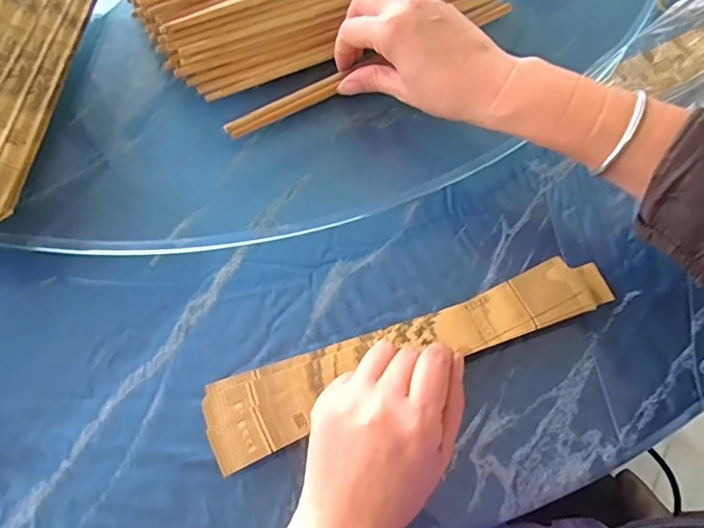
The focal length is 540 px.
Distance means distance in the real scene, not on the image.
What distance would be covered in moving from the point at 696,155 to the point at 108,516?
1.319 feet

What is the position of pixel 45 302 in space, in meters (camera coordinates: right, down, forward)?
(-0.217, 0.027, 0.379)

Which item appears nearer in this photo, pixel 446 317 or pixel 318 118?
pixel 446 317

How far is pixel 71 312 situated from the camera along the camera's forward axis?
0.376 meters

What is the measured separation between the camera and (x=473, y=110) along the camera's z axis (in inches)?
13.75

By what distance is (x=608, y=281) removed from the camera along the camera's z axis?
0.392 meters

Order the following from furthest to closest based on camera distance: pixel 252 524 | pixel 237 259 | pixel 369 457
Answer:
pixel 237 259 > pixel 252 524 > pixel 369 457

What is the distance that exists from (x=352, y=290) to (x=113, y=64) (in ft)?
0.863

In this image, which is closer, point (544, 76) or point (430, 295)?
point (544, 76)

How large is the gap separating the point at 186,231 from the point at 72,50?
172mm

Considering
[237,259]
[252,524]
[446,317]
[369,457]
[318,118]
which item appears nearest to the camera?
[369,457]

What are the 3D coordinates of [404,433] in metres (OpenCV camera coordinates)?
(0.026, 0.083, 0.263)

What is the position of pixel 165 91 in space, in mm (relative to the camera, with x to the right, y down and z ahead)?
(-150, -139, 432)

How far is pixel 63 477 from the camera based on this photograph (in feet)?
1.087

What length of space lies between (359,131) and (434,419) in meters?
0.258

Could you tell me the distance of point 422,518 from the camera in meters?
0.330

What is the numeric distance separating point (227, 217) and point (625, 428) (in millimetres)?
313

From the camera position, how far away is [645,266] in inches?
15.57

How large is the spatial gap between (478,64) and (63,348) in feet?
1.092

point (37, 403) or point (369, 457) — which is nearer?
point (369, 457)

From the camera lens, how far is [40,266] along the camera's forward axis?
1.284ft

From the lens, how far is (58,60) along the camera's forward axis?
40.7cm

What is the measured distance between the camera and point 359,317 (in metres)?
0.379
